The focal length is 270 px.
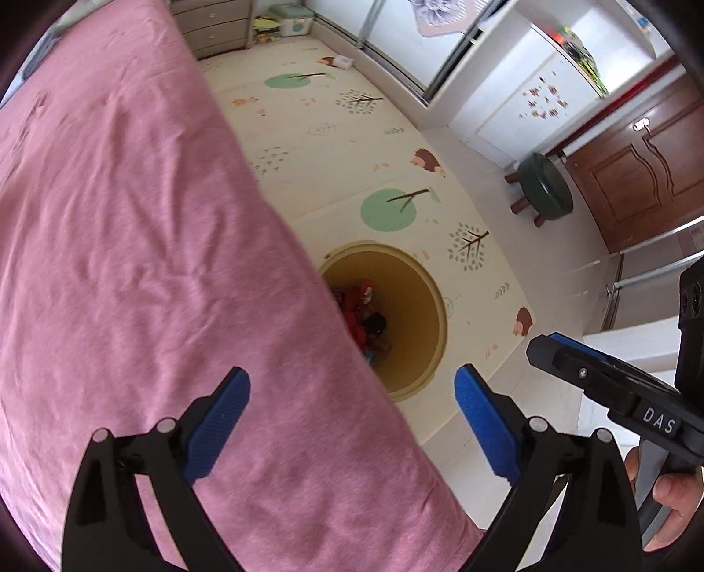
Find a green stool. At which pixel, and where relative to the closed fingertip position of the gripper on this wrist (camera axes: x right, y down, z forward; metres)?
(546, 192), offset (0.853, -0.494, 0.771)

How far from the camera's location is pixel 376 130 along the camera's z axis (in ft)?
3.08

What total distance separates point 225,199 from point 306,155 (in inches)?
29.14

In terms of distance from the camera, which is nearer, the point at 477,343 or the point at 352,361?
the point at 352,361

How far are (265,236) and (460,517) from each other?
1.093ft

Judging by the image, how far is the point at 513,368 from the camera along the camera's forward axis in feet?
2.98

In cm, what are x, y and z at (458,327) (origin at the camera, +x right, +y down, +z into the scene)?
(34.9, 10.2, 84.5)

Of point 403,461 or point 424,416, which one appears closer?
point 403,461

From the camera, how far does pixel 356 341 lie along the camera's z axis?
65.6cm

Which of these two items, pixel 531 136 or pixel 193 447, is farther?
pixel 531 136

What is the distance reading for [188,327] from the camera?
0.526 ft

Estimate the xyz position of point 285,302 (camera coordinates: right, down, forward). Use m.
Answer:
(-0.049, 0.005, 0.194)

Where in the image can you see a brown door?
(629, 176)

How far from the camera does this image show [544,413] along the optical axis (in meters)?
0.94

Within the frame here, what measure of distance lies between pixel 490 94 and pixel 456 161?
38.2 centimetres

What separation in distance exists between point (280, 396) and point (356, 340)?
0.49 meters

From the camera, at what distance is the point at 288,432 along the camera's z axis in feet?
0.55

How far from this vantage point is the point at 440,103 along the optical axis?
2.897 feet

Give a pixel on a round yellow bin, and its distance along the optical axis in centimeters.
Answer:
[434, 308], 53.7 centimeters

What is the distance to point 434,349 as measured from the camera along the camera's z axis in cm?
51.2
